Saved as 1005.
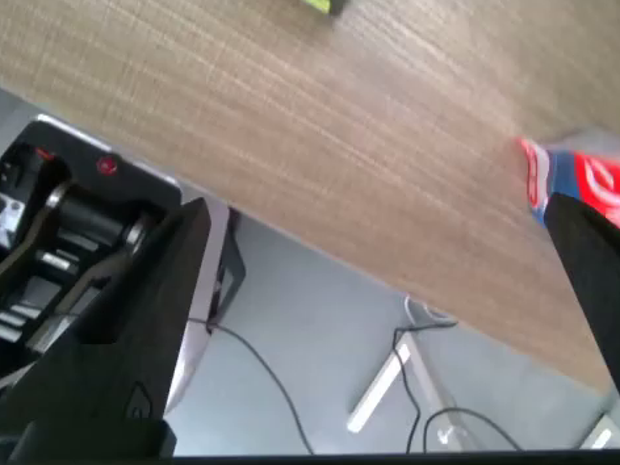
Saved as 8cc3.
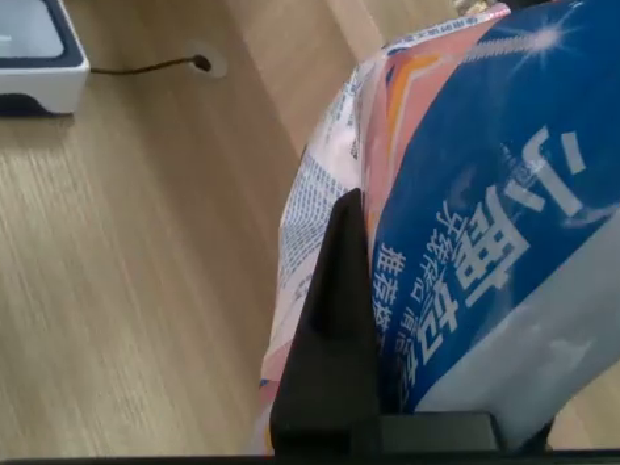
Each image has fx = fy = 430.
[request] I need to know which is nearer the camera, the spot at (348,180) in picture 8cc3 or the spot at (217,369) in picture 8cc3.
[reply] The spot at (348,180) in picture 8cc3.
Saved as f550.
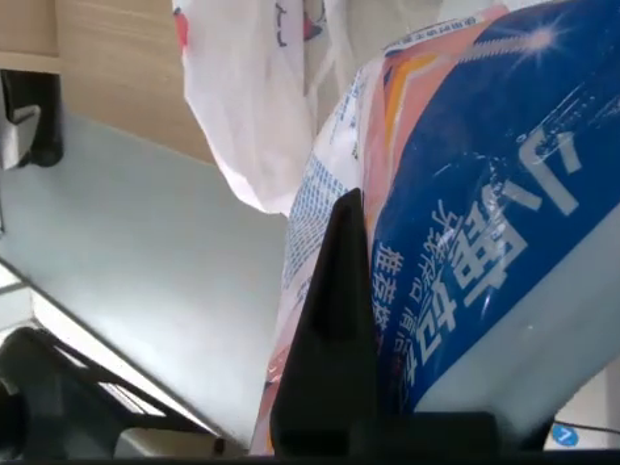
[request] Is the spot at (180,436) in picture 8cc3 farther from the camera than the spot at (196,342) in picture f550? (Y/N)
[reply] N.
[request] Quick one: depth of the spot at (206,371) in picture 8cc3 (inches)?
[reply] About 15.9 inches.
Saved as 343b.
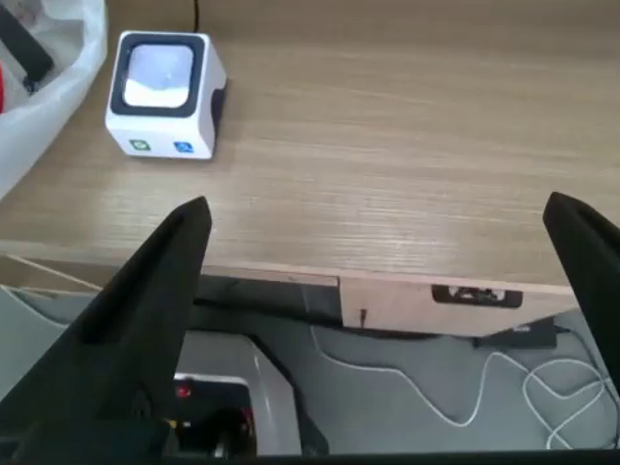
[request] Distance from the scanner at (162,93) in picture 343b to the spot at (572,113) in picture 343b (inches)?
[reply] About 17.1 inches.
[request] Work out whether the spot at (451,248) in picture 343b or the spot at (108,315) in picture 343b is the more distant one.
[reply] The spot at (451,248) in picture 343b.
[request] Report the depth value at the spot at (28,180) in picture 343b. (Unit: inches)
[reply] About 18.2 inches.
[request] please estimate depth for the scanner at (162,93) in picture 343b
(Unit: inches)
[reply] About 16.6 inches.
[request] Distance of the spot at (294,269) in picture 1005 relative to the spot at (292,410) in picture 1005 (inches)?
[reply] About 16.5 inches.
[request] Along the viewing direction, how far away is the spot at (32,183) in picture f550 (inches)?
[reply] About 92.2 inches.
